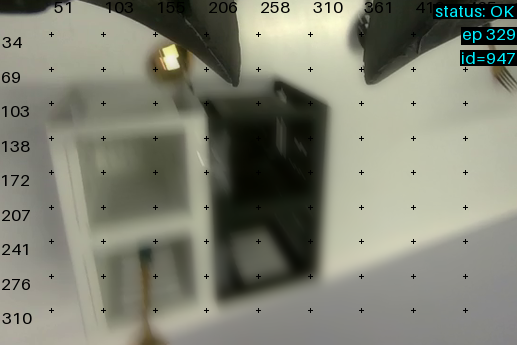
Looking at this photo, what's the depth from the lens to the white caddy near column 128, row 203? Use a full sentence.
From where the picture was taken, the white caddy near column 128, row 203 is about 308 millimeters away.
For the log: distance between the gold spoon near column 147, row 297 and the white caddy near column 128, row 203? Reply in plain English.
Straight-line distance, the gold spoon near column 147, row 297 to the white caddy near column 128, row 203: 89 millimeters.
